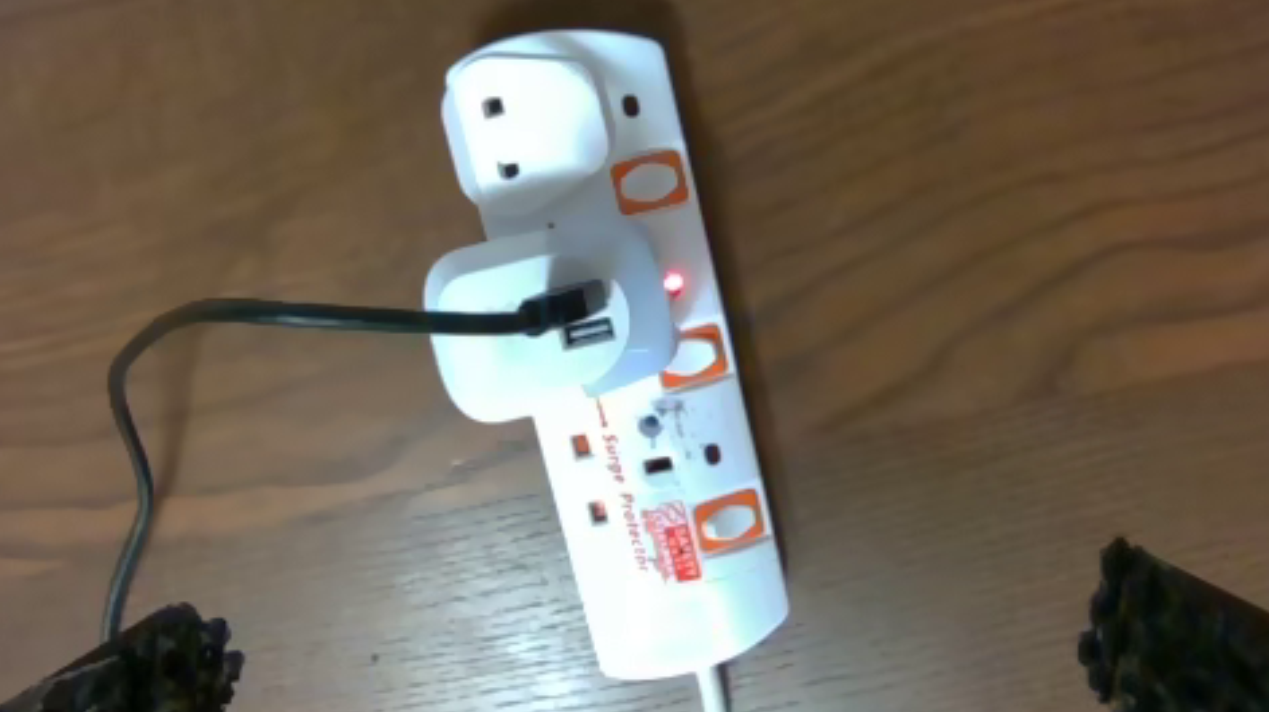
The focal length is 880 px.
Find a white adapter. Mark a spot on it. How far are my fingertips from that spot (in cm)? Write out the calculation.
Where the fingertips would meet: pixel (616, 649), depth ≈ 9.5 cm
White adapter: pixel (557, 106), depth ≈ 25.5 cm
Forward = object depth - fingertip depth = 25.5 - 9.5 = 16.0 cm
Right of the fingertips ≈ -1.7 cm
Down from the fingertips ≈ -10.0 cm
Straight-line distance = √(forward² + right² + down²) = √(16.0² + (-1.7)² + (-10.0)²) = 18.9 cm
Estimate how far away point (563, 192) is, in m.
0.260
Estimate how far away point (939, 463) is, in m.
0.292
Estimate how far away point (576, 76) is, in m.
0.253
